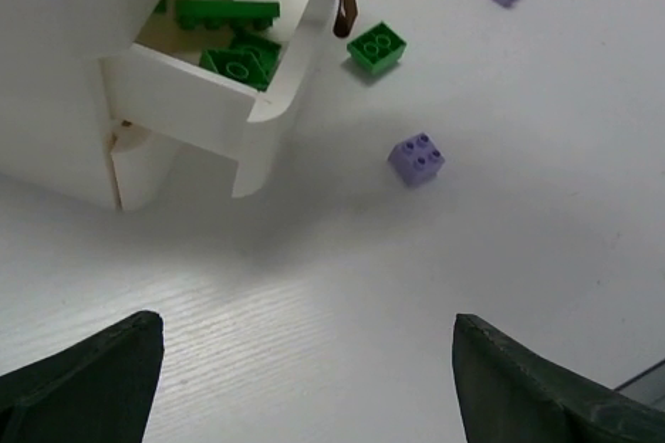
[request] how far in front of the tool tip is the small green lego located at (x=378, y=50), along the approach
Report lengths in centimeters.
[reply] 37.0 centimeters
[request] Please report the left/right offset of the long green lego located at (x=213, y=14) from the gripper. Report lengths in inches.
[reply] left 2.5 inches
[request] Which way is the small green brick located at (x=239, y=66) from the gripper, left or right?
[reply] left
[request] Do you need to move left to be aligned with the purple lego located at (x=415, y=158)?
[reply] no
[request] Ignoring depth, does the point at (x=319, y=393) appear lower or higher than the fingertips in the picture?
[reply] lower
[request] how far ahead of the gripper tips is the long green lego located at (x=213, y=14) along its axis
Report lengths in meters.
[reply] 0.250 meters
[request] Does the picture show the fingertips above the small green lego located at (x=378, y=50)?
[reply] no
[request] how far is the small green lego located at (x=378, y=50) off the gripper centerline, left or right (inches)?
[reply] right 2.0 inches
